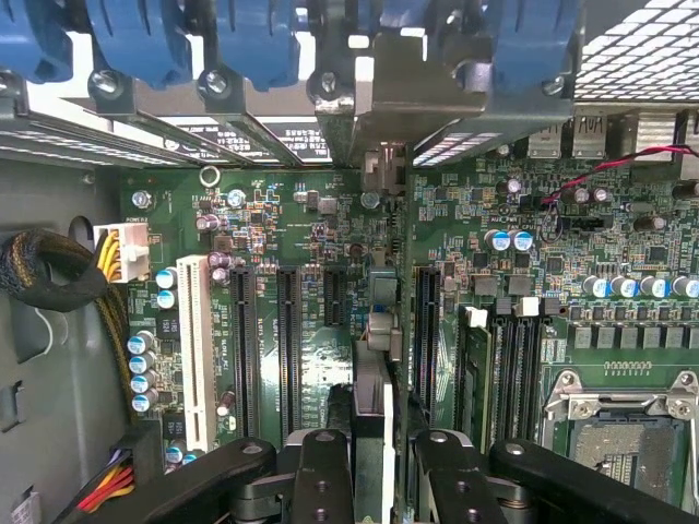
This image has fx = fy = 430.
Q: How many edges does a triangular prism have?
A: A triangular prism has nine edges.
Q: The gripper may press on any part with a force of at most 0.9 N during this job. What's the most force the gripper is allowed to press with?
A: The gripper may press with at most 0.9 N.
Q: Distance from camera: which is greater, the surface at x=368, y=447 or the surface at x=628, y=30?
A: Comparing how far the surface at x=368, y=447 and the surface at x=628, y=30 are from the camera, the farther is the surface at x=368, y=447.
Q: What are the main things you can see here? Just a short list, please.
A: Green circuit board, expansion slots, capacitors, cables, metal case, black gripper
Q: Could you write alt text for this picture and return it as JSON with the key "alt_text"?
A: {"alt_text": "A black robotic gripper reaching into an open computer case with a green circuit board"}
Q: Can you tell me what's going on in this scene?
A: A black gripper is reaching into an open metal computer case. Inside is a green circuit board crowded with slots, capacitors and other components, with bundled cables on the left. Several rounded blue parts sit along the top edge.
Q: Which one's nearer, the surface at x=561, y=94 or the surface at x=538, y=361?
A: Of the surface at x=561, y=94 and the surface at x=538, y=361, the camera is closer to the surface at x=561, y=94.
Q: Tell me the distance from the viewpoint to the CPU socket at x=623, y=425.
A: The picture puts the CPU socket at x=623, y=425 at a depth of 19.9 centimetres.
